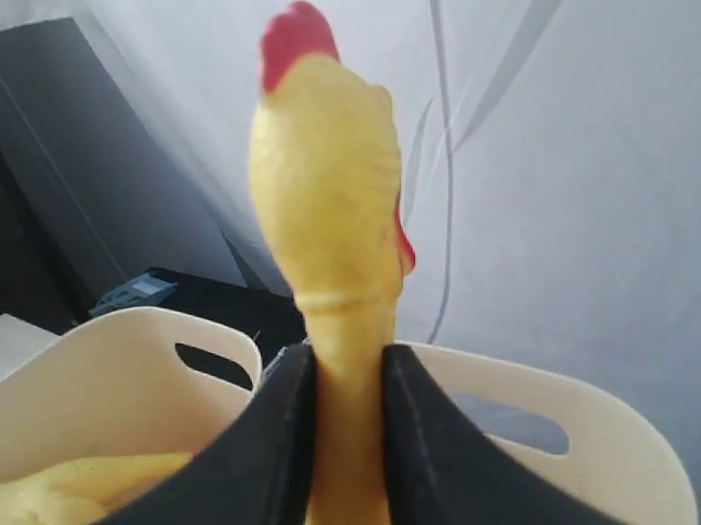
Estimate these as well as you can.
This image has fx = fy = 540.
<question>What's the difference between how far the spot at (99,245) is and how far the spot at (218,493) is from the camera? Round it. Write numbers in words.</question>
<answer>One hundred twenty-six centimetres.</answer>
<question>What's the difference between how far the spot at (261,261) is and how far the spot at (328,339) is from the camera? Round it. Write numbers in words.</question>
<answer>Sixty-eight centimetres.</answer>
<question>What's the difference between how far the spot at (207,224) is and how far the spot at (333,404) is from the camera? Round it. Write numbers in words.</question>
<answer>Seventy-eight centimetres.</answer>
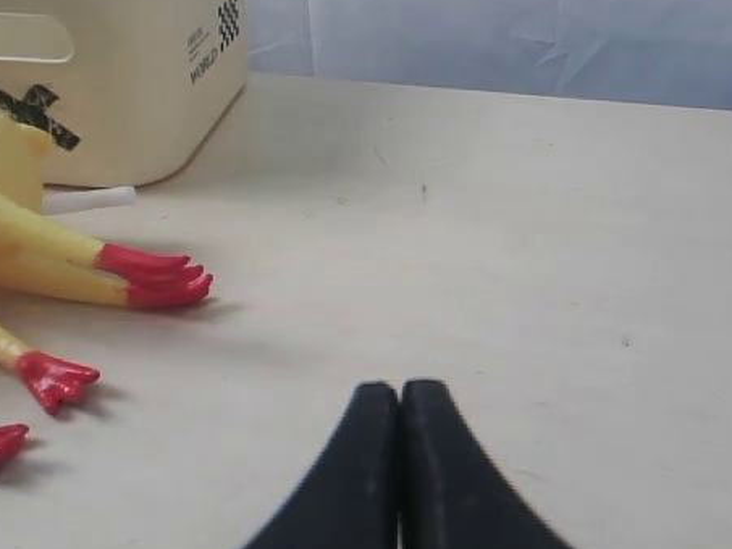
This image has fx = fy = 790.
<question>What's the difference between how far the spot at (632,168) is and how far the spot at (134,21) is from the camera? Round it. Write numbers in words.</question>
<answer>Seven centimetres.</answer>
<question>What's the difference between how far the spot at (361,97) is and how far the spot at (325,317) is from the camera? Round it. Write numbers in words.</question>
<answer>Twenty-two centimetres.</answer>
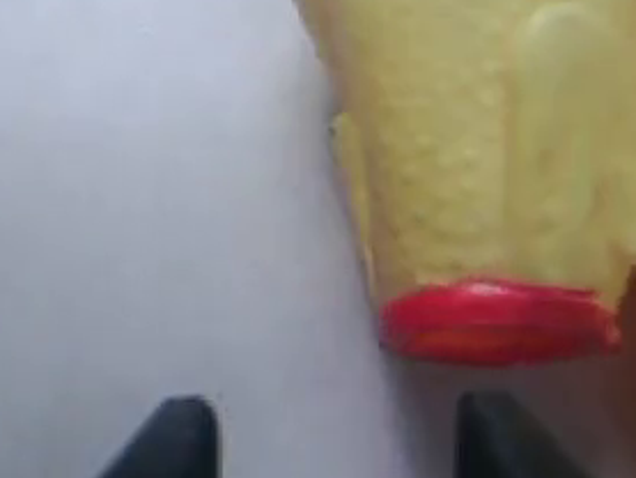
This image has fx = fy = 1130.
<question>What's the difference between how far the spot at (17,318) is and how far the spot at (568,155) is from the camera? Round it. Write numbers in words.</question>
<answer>Six centimetres.</answer>
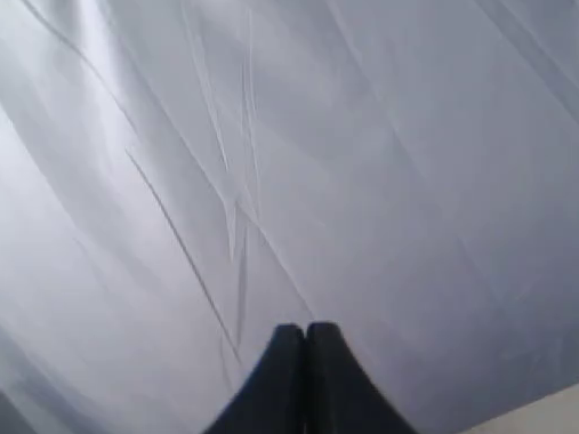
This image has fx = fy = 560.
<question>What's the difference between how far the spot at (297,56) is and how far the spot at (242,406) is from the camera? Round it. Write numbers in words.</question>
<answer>Sixty-nine centimetres.</answer>
